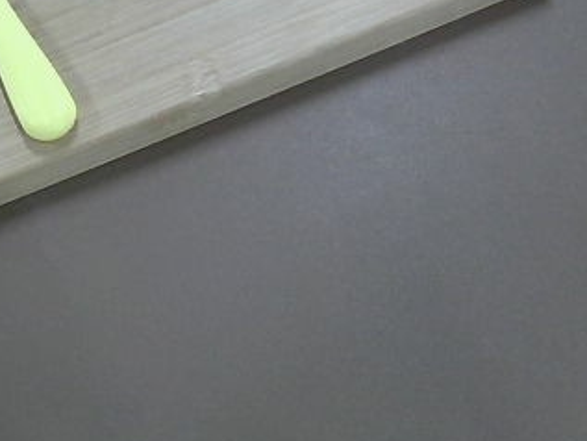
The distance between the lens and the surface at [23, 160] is 32.4 cm.
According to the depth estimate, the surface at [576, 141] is 33.0 cm from the camera.
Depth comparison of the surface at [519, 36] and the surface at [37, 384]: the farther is the surface at [519, 36].
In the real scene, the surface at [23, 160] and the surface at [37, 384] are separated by 8.7 cm, point to point.
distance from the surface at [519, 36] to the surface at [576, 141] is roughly 5.0 cm
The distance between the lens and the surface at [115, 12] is 35.0 cm.
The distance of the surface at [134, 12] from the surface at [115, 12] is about 0.8 cm.
